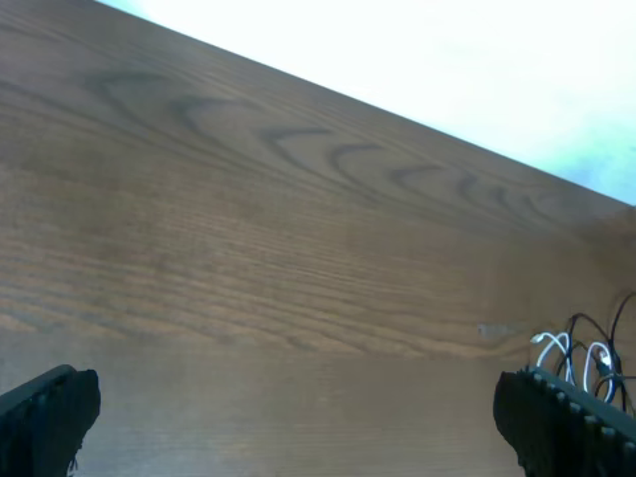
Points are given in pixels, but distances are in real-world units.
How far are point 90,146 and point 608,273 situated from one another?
92.2 centimetres

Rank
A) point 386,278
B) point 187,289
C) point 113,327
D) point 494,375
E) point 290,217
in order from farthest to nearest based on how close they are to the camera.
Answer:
1. point 494,375
2. point 386,278
3. point 290,217
4. point 187,289
5. point 113,327

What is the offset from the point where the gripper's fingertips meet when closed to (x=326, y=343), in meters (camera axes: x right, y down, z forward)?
(0.014, 0.089, 0.407)

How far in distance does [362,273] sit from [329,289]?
2.19 inches

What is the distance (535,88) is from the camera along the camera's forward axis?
0.596 meters

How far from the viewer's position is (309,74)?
57.4 centimetres

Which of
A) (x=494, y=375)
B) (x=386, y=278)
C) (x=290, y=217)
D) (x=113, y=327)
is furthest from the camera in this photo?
(x=494, y=375)

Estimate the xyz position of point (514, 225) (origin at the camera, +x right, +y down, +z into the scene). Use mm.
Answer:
(332, -21, 741)

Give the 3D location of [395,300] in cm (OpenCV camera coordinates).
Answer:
(10.1, 8.1, 56.9)

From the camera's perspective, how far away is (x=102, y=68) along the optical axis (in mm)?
443

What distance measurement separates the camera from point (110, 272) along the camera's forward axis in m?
0.401

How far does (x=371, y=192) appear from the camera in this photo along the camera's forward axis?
0.593 metres

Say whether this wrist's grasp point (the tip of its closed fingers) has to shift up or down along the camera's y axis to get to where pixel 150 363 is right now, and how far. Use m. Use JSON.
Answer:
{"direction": "down", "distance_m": 0.085}

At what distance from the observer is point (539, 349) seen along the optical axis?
27.45 inches

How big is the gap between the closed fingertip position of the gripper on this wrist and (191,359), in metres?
0.357

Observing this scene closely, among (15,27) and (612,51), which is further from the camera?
(612,51)

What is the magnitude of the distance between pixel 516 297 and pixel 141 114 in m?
0.605

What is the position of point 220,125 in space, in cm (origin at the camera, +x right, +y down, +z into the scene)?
(-11.4, -13.2, 49.9)

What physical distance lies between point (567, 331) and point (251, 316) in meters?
0.575

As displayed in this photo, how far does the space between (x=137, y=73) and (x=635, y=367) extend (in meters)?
0.971

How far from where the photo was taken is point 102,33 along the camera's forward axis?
0.452 meters

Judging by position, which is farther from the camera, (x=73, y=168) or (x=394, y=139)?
(x=394, y=139)

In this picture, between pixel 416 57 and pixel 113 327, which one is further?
pixel 416 57

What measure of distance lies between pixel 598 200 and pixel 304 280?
2.381ft

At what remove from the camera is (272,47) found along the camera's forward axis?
523 mm

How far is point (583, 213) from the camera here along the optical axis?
862 millimetres

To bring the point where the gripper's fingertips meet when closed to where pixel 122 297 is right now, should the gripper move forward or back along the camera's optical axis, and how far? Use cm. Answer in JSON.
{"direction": "forward", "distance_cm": 30.6}
